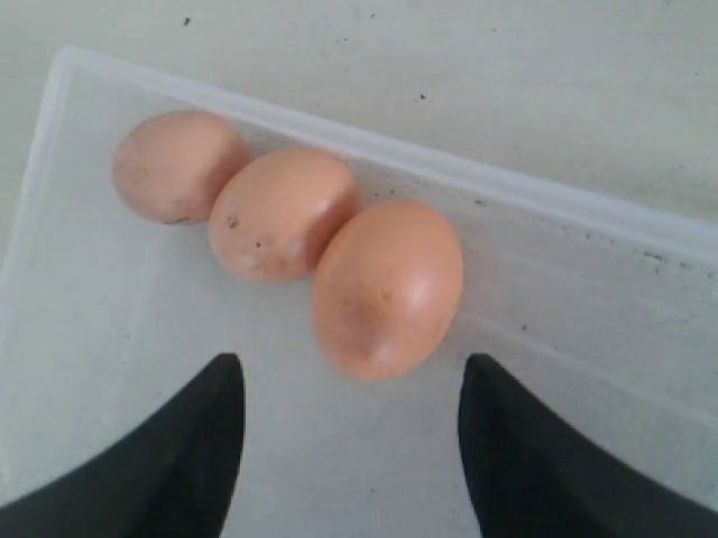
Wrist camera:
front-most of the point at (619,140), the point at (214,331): point at (619,140)
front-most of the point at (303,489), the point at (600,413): point at (600,413)
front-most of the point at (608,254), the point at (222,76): point at (608,254)
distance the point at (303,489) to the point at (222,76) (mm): 170
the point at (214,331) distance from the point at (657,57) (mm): 187
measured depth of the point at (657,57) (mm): 160
